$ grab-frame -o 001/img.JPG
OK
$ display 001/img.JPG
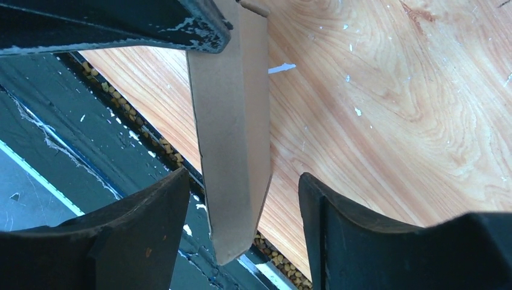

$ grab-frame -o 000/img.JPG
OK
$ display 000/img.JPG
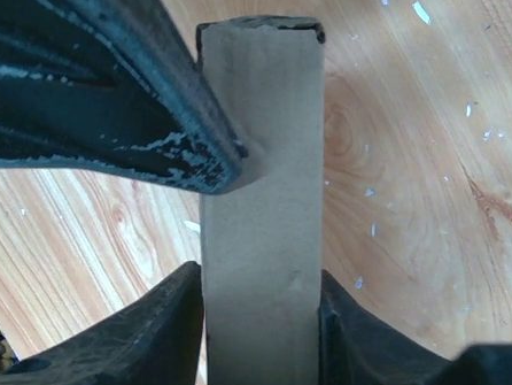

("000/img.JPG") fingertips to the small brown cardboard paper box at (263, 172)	5.5cm
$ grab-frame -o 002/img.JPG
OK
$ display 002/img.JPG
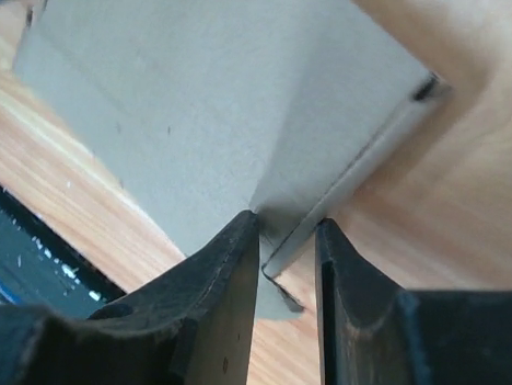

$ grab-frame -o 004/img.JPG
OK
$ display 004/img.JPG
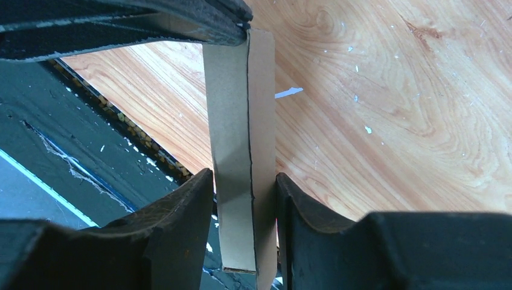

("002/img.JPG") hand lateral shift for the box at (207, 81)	Left: 2.7cm
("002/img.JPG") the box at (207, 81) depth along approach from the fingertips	3.9cm
